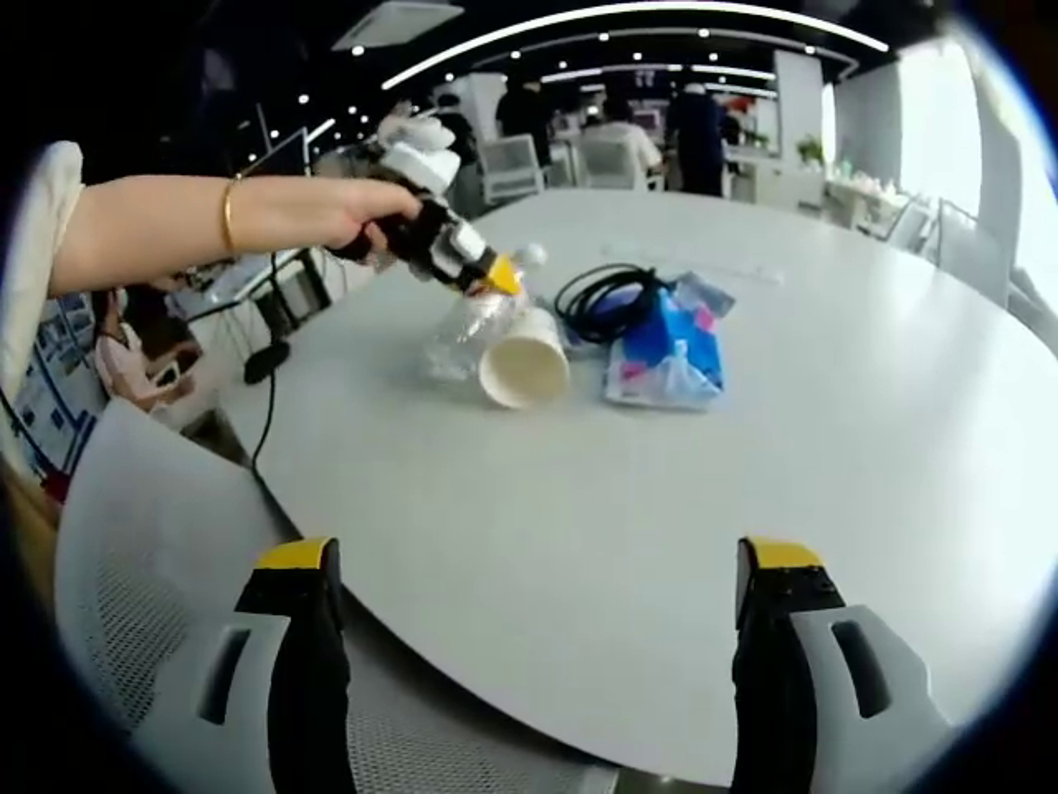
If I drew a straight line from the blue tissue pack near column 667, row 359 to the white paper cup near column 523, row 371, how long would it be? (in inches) 4.5 inches.
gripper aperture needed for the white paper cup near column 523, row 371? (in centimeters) 7.6 centimeters.
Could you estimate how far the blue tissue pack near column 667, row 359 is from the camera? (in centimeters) 24.9 centimeters.
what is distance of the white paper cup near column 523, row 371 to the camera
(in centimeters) 28.7 centimeters.
